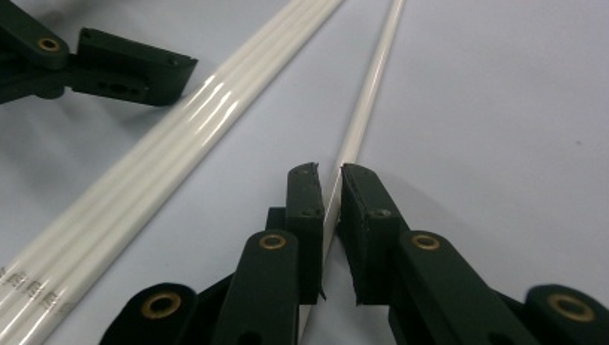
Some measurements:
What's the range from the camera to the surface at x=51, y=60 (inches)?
The range from the camera to the surface at x=51, y=60 is 3.8 inches.
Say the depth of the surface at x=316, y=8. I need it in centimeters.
The surface at x=316, y=8 has a depth from the camera of 14.9 centimeters.
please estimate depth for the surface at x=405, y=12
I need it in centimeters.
The z-distance from the camera to the surface at x=405, y=12 is 14.5 centimeters.
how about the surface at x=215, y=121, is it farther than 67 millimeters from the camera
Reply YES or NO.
YES.
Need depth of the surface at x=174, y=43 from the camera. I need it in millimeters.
The distance between the lens and the surface at x=174, y=43 is 153 millimeters.
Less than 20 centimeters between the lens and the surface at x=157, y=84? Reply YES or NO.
YES.
